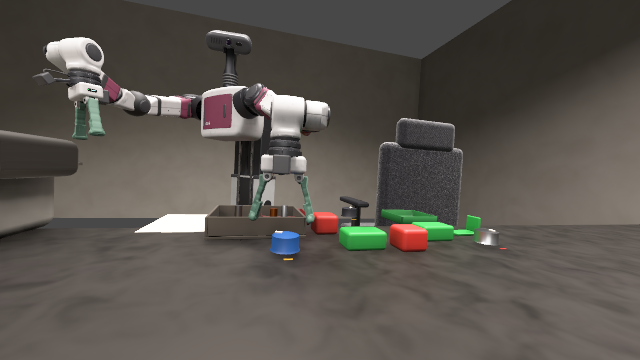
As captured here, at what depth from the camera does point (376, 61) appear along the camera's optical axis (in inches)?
194.96

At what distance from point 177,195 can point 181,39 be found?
8.447 feet

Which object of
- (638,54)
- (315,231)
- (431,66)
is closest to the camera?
(315,231)

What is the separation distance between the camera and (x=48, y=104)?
3641mm

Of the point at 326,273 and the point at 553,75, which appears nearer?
the point at 326,273

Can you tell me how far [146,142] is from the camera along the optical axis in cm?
398.7

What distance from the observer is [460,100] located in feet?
13.659

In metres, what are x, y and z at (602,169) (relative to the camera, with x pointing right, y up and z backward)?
(2.787, 0.104, -2.429)

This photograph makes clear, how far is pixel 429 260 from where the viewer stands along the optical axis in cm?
47.5

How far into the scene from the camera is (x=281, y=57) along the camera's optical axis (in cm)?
447.1

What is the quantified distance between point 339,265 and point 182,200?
4423 mm

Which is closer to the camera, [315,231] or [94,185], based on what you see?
[315,231]

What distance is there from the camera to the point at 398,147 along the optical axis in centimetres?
138.0

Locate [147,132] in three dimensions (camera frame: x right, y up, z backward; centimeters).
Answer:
(-279.2, 76.9, -398.4)

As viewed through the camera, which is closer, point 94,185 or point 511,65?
point 511,65

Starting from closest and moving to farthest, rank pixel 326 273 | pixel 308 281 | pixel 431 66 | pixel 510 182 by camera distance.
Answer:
1. pixel 308 281
2. pixel 326 273
3. pixel 510 182
4. pixel 431 66

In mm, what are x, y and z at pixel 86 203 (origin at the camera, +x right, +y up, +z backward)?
(-3621, -364, -3818)

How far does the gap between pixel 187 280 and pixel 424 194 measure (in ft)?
4.433

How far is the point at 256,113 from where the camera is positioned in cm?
98.8

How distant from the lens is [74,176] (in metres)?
3.763

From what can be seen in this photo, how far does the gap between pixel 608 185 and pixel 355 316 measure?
136.52 inches

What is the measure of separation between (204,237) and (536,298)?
0.575 meters

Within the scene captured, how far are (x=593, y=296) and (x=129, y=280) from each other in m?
0.655
